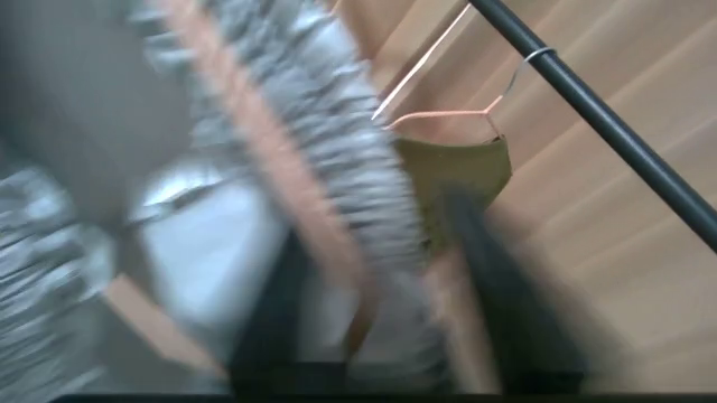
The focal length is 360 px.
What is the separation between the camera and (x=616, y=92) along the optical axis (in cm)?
46.8

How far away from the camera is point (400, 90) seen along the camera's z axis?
2.286 feet

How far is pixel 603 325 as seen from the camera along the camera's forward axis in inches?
23.67
